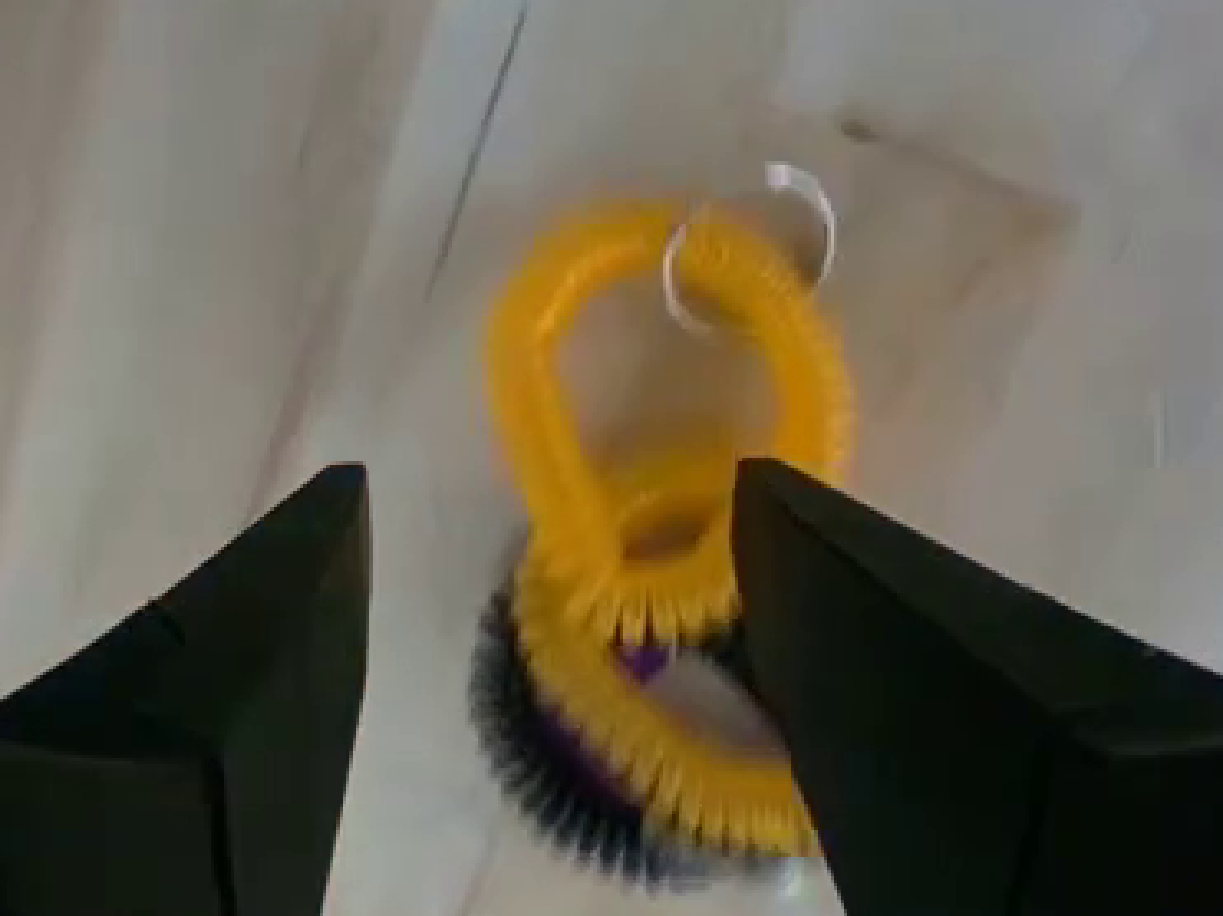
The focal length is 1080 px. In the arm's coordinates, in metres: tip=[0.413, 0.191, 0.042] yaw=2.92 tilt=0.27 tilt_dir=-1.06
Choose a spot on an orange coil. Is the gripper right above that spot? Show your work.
Orange coil: at (657, 423)
Going straight down, the gripper lands at: (591, 458)
Offset right in the image ≈ 0.008 m
Offset up in the image ≈ 0.001 m
Image right, in the arm's axes = (cos(yaw), sin(yaw)) = (cos(2.92), sin(2.92)) = (-0.976, 0.220)
Image up, in the arm's axes = (-sin(yaw), cos(yaw)) = (-0.220, -0.976)
Move = offset right × image right + offset up × image up = 0.008 × (-0.976, 0.220) + 0.001 × (-0.220, -0.976) = (-0.008, 0.001) m
Target = tip + move = (0.413, 0.191) + (-0.008, 0.001) = (0.405, 0.192) m
Length of the move = √((-0.008)² + 0.001²) = 0.008 m
Lined up (within 0.02 m)? 0.008 < 0.02, so yes
